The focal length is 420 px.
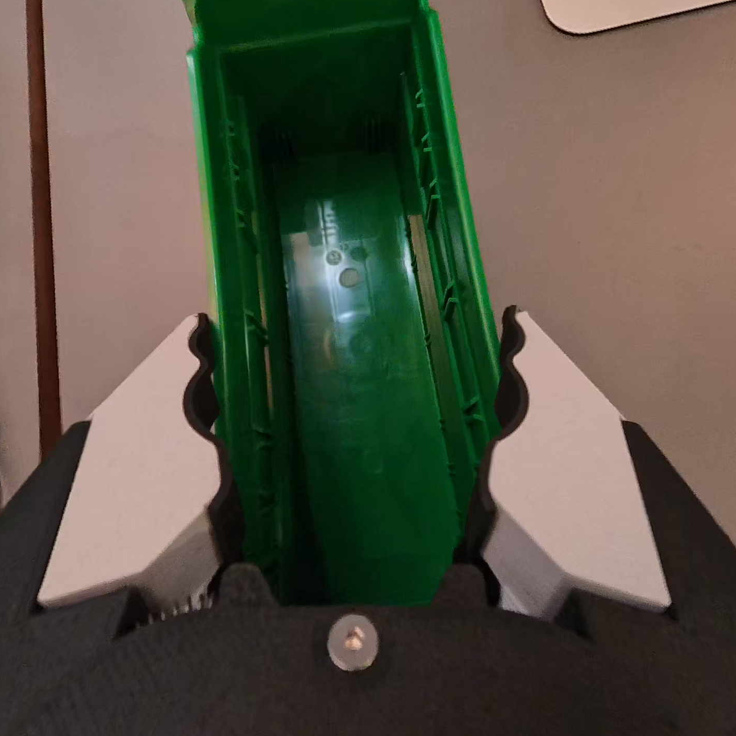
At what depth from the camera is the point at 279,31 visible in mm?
180

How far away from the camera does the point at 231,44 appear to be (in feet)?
0.591

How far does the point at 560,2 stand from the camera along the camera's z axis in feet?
1.141

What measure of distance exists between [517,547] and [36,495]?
8.0 cm

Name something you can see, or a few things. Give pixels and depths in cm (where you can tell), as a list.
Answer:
- grey table (640, 230): 31.6 cm
- green bin (343, 154)
- dark brown strip (40, 186): 35.4 cm

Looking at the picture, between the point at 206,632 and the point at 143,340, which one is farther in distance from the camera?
the point at 143,340

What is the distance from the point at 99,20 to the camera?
376 mm

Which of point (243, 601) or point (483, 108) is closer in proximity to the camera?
point (243, 601)

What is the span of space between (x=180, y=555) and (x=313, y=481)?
141mm

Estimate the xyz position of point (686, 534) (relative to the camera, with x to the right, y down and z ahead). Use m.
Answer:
(0.049, 0.025, 0.068)

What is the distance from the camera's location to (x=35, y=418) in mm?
316

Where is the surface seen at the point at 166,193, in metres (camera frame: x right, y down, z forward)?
(-0.171, -0.149, 0.344)

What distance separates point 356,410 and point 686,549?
15.3 centimetres

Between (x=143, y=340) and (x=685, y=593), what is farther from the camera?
(x=143, y=340)

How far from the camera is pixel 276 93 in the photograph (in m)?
0.209

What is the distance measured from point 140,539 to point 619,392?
31.4 cm

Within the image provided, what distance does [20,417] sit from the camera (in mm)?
316

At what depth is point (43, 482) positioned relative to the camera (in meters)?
0.072
